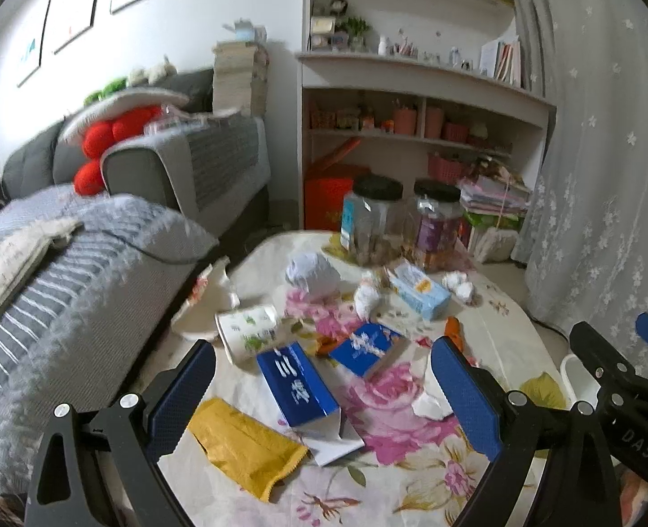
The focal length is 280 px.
<question>Compare the blue carton at <296, 385> with the spot at pixel <371, 309>: which one is closer to the camera? Use a full sentence.</question>
<answer>When the blue carton at <296, 385> and the spot at pixel <371, 309> are compared by distance to the camera, the closer is the blue carton at <296, 385>.</answer>
<question>The spot at pixel <183, 398> is less than 60 mm from camera, true?</question>
<answer>nope</answer>
<question>What is the distance between the camera and the spot at pixel <381, 274> in millimeters? Use a full sentence.</question>
<answer>The camera sees the spot at pixel <381, 274> at a depth of 516 mm.</answer>
<question>Estimate the true distance between the spot at pixel <335, 142> and the blue carton at <296, 385>. Report lengths in millimeters. Use a full sentence.</question>
<answer>The real-world distance between the spot at pixel <335, 142> and the blue carton at <296, 385> is approximately 1224 mm.</answer>
<question>What's the camera's distance to the spot at pixel <190, 330> in millimeters? Use a full sentence.</question>
<answer>Seen from the camera, the spot at pixel <190, 330> lies at a depth of 379 mm.</answer>
